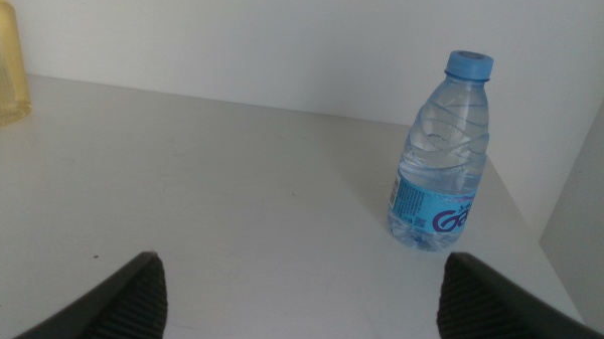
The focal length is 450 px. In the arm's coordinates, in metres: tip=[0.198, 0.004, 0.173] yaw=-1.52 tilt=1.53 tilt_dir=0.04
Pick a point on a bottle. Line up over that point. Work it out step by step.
Bottle: at (441, 164)
Where the gripper would land: below the picture
Gap right in the picture ≈ 0.121 m
Gap up in the picture ≈ 0.225 m
Picture right, in the arm's axes = (cos(yaw), sin(yaw)) = (cos(-1.52), sin(-1.52)) = (0.051, -0.999)
Picture up, in the arm's axes = (-sin(yaw), cos(yaw)) = (0.999, 0.051)
Move = gap right × picture right + gap up × picture up = 0.121 × (0.051, -0.999) + 0.225 × (0.999, 0.051) = (0.231, -0.109) m
Target = tip + move = (0.198, 0.004) + (0.231, -0.109) = (0.429, -0.105) m
Length of the move = √(0.231² + (-0.109)²) = 0.255 m
Lined up to begin with (within 0.02 m)? 0.255 ≥ 0.02, so no
